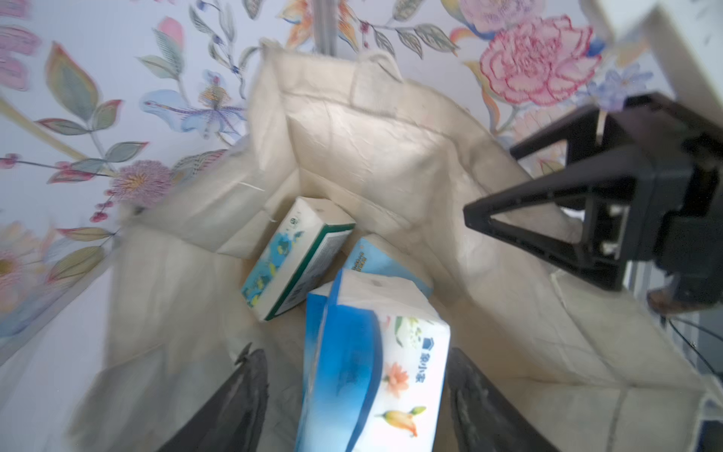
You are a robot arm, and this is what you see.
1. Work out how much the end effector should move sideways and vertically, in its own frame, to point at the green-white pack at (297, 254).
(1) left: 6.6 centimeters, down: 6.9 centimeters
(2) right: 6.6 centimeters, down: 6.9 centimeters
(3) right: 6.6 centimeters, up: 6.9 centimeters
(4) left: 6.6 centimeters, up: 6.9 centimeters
1
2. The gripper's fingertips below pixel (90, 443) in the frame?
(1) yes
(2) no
2
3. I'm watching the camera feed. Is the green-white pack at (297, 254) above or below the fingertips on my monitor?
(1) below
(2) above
2
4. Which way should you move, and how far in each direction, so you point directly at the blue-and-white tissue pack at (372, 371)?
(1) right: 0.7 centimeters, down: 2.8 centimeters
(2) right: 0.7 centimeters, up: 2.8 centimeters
1
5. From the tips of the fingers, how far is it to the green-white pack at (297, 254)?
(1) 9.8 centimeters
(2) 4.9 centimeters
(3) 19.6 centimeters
3
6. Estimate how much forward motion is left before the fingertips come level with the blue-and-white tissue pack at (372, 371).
1.6 centimeters
